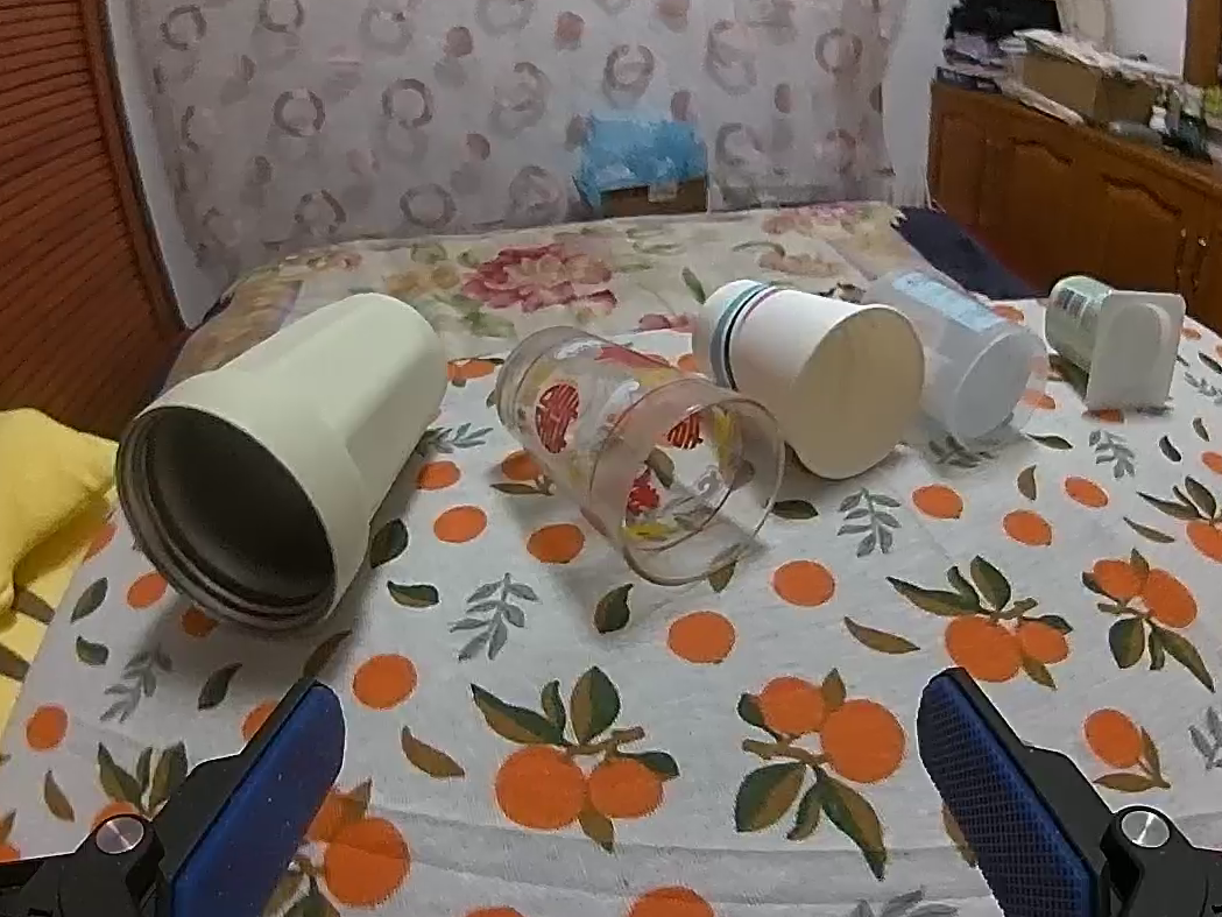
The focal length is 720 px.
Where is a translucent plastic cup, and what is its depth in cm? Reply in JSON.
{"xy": [598, 394], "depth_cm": 22.9}
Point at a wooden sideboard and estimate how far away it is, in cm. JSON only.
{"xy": [1057, 199], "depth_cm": 151.3}
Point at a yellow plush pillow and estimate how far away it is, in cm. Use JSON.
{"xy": [22, 472], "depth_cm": 38.1}
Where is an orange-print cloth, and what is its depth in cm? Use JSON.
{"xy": [630, 909], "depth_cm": 15.0}
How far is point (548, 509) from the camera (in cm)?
27.5
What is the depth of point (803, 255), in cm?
122.7
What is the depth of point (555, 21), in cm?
171.0
